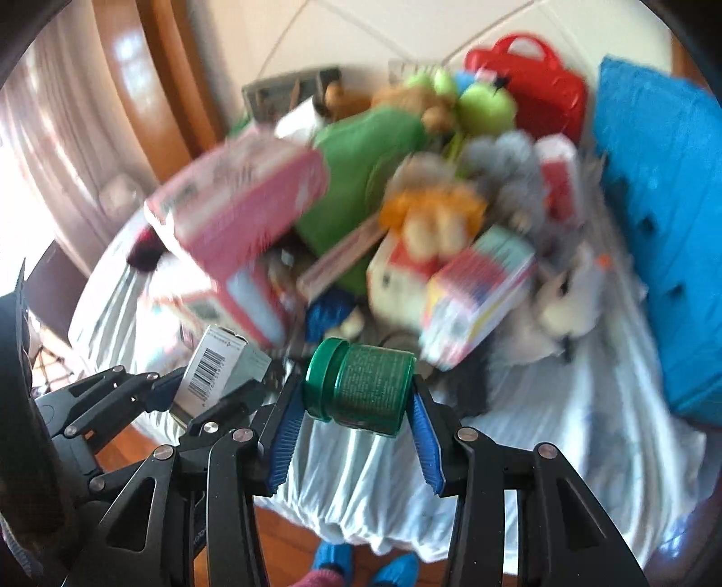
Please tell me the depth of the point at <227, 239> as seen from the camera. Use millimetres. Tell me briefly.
The distance between the lens and the point at <227, 239> is 150 millimetres.
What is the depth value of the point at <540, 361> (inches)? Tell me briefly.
The estimated depth of the point at <540, 361> from the camera is 9 inches.
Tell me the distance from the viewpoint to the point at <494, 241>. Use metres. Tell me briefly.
The point at <494, 241> appears at a camera distance of 0.18 metres.
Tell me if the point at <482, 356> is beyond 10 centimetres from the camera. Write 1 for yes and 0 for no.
1
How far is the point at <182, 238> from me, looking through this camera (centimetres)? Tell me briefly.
From where the picture was taken, the point at <182, 238> is about 14 centimetres away.
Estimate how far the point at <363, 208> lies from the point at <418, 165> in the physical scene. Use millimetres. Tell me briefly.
Straight-line distance, the point at <418, 165> to the point at <363, 208>: 64 millimetres.
